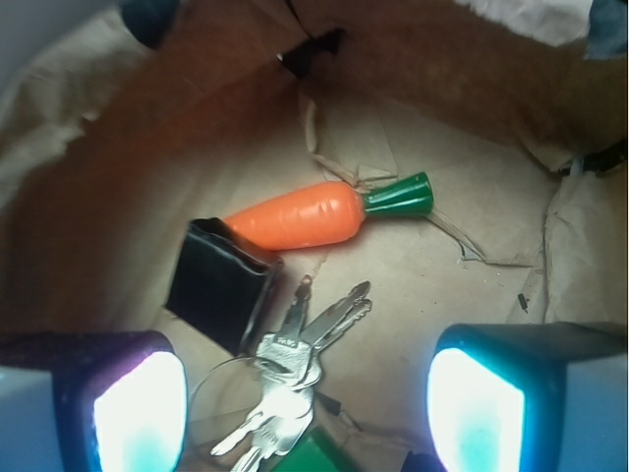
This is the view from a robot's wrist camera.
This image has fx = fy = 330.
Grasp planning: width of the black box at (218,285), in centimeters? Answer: 5.0 cm.
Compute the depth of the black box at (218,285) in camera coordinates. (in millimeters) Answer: 144 mm.
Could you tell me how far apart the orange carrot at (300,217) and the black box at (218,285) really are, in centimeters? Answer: 4.8 cm.
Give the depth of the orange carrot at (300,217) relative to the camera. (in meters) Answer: 0.151 m.
